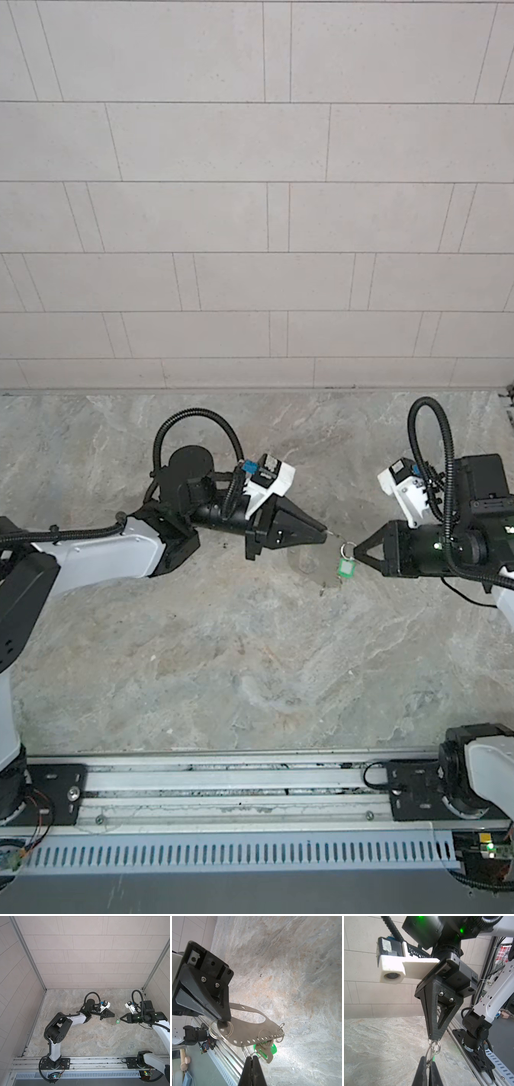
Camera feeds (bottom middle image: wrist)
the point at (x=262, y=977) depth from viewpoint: 36.6 cm
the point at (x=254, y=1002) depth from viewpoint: 37.1 cm
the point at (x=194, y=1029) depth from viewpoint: 49.4 cm
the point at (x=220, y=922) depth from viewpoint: 64.0 cm
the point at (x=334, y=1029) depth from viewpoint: 22.2 cm
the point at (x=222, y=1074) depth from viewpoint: 41.6 cm
